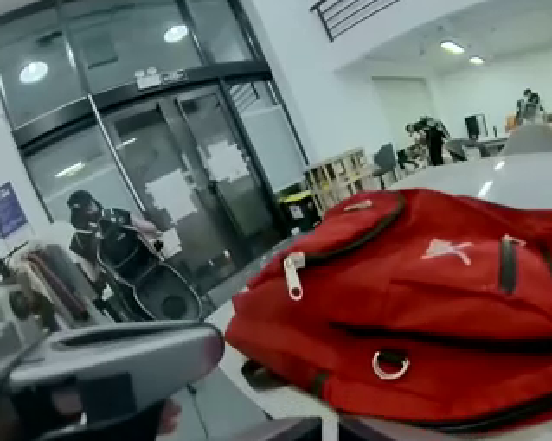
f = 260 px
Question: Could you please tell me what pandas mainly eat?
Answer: Giant pandas mainly eat bamboo.

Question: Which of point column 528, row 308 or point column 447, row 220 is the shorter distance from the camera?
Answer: point column 528, row 308

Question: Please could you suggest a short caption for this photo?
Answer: Red backpack on a white table

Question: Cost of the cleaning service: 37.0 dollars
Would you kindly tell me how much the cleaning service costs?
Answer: 37.0 dollars

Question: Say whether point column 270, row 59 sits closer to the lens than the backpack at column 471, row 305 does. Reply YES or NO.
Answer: NO

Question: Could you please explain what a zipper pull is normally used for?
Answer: It is normally used to grip and slide a zipper open or closed.

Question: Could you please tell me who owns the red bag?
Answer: Sorry, the photo can't tell me that.

